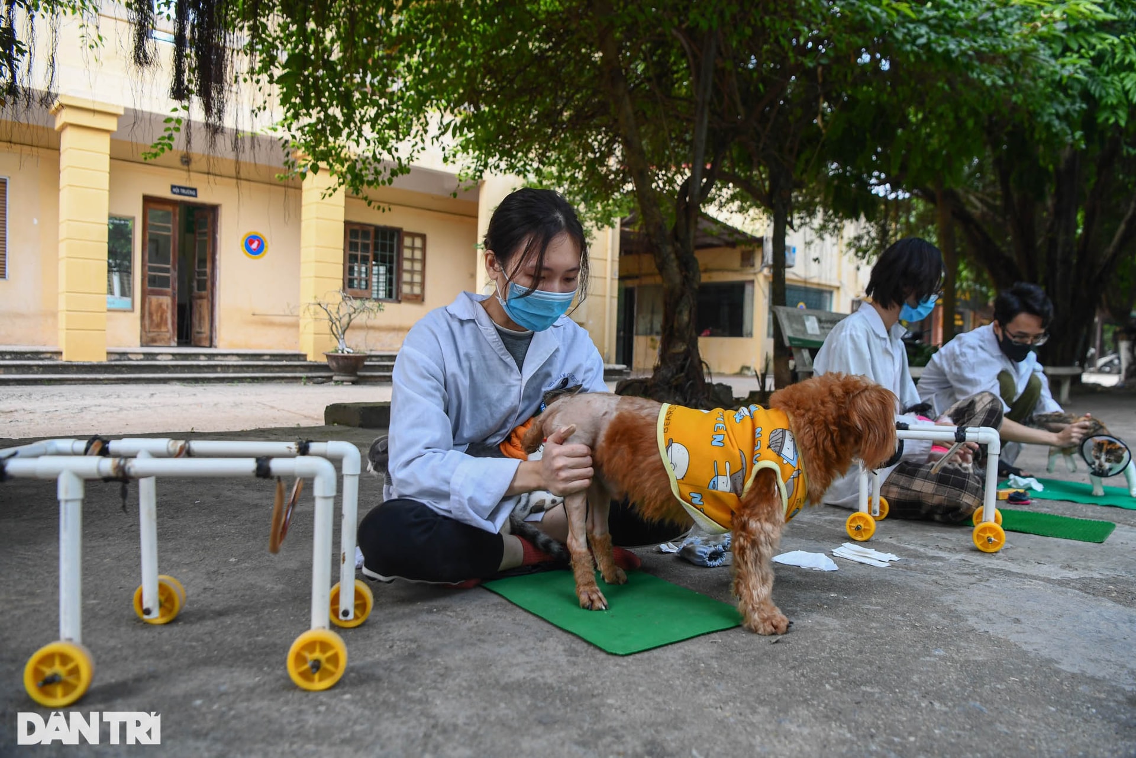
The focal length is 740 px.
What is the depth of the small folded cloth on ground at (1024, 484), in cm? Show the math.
Edge pixels: (1008, 479), (1043, 485)
Real size ≈ 23.3 cm
Size in pixels = √((1043 − 1008)² + (485 − 479)²) = 36 px
Depth = focal length × real size ÷ size in pixels = 740 × 23.3 ÷ 36 = 478.9 cm
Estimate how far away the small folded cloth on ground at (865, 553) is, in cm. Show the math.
Edge pixels: (840, 546), (898, 561)
Real size ≈ 25.2 cm
Size in pixels = √((898 − 840)² + (561 − 546)²) = 60 px
Depth = focal length × real size ÷ size in pixels = 740 × 25.2 ÷ 60 = 310.8 cm
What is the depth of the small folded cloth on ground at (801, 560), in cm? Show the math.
Edge pixels: (772, 558), (837, 567)
Real size ≈ 27.1 cm
Size in pixels = √((837 − 772)² + (567 − 558)²) = 66 px
Depth = focal length × real size ÷ size in pixels = 740 × 27.1 ÷ 66 = 303.8 cm
